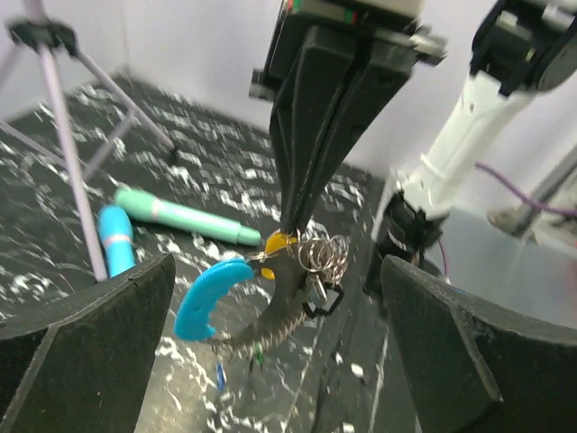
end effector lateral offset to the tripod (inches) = left 11
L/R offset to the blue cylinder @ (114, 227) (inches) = left 9
